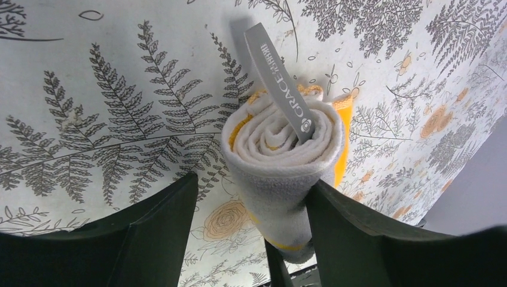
Between the towel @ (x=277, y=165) and the grey GRACE tag, my fingertips are closest to the towel.
